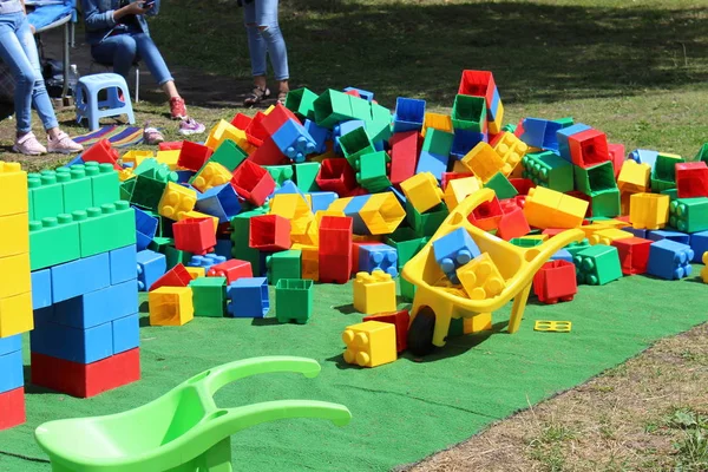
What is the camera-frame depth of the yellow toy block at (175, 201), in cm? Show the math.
Opposite edges: (183, 185), (170, 219)
Actual span across the line of sight ≈ 20.9 cm
Span in the image = √((183 - 170)² + (219 - 185)²) = 36 px
Focal length ≈ 1700 px
Depth = focal length · actual span / span in the image = 1700 · 20.9 / 36 = 986.9 cm
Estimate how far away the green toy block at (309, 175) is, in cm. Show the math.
Opposite edges: (306, 162), (306, 193)
Actual span across the line of sight ≈ 20.0 cm
Span in the image = 193 - 162 = 31 px
Depth = focal length · actual span / span in the image = 1700 · 20.0 / 31 = 1096.8 cm
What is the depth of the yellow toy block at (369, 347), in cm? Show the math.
Opposite edges: (342, 340), (396, 340)
Actual span across the line of sight ≈ 23.3 cm
Span in the image = 396 - 342 = 54 px
Depth = focal length · actual span / span in the image = 1700 · 23.3 / 54 = 733.5 cm
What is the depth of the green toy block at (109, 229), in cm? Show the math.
Opposite edges: (79, 235), (135, 220)
Actual span across the line of sight ≈ 22.8 cm
Span in the image = √((135 - 79)² + (235 - 220)²) = 58 px
Depth = focal length · actual span / span in the image = 1700 · 22.8 / 58 = 668.3 cm
